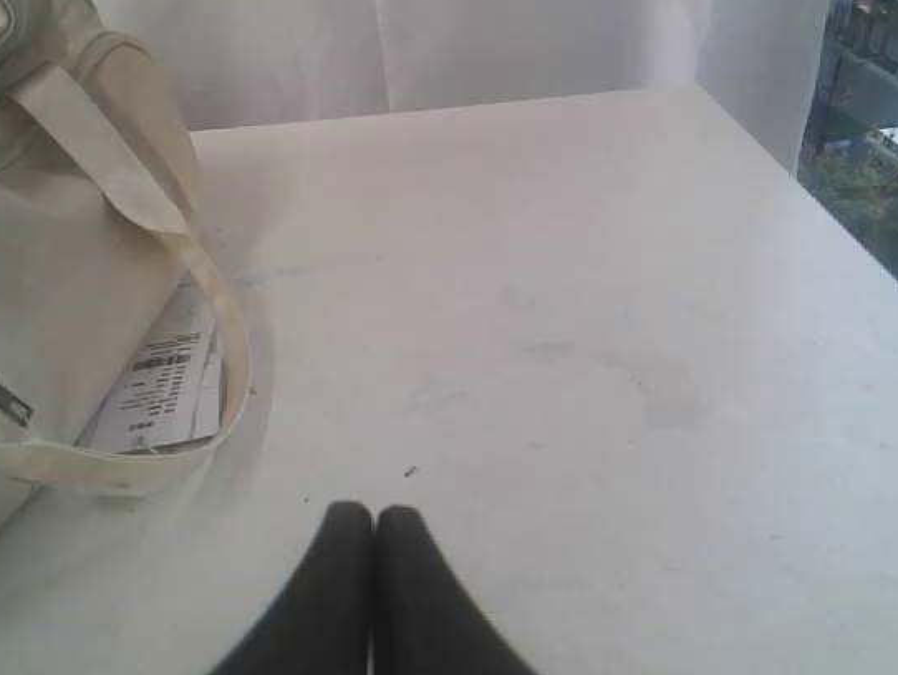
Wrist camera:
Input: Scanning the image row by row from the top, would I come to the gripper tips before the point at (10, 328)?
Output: No.
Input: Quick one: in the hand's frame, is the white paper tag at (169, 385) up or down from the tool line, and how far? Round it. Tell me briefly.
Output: Go 9cm down.
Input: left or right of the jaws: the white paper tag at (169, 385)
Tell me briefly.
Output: Left!
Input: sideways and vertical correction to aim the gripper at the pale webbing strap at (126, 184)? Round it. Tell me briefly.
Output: Shift 11cm to the left and 1cm up.
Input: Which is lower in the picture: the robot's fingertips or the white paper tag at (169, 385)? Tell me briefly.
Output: In the picture, the robot's fingertips appear lower than the white paper tag at (169, 385).
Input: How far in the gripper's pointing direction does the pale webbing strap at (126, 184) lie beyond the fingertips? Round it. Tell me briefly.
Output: Estimated 29cm.
